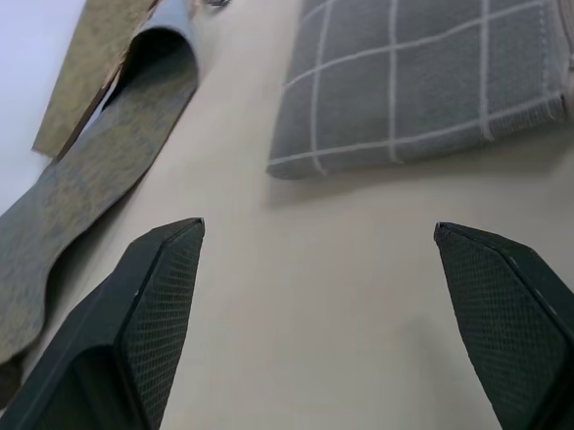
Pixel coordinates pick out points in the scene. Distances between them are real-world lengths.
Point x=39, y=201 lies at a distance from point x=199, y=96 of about 17.6 cm.
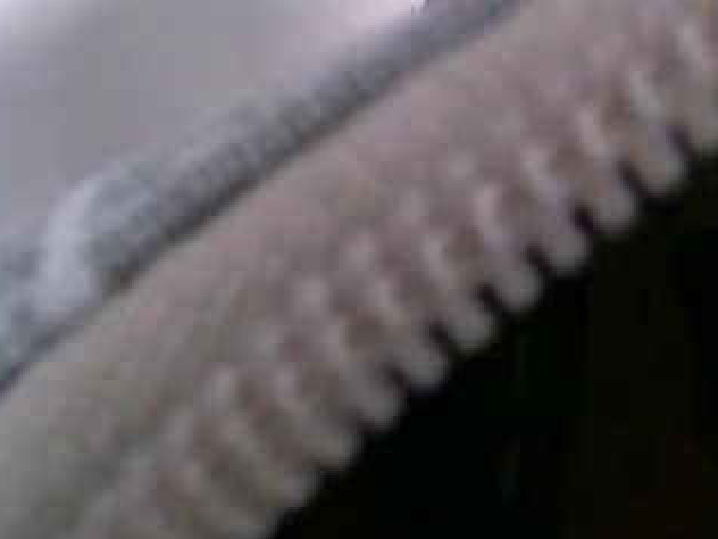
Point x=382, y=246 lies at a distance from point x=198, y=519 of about 1.8 cm.
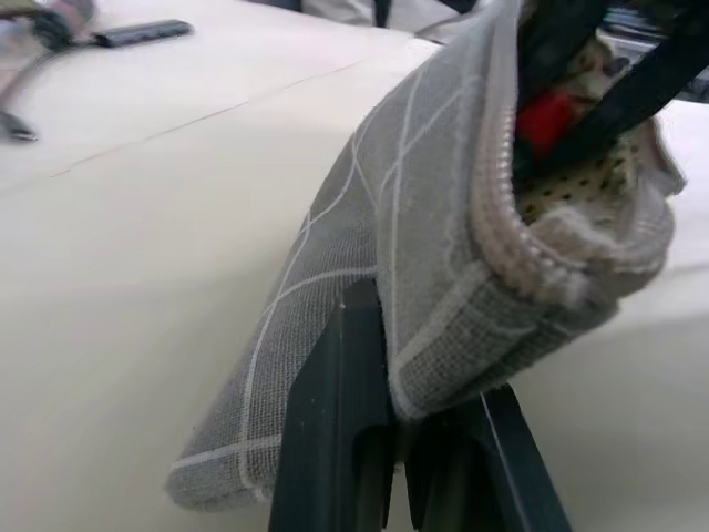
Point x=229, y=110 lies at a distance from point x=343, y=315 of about 28.3 cm.
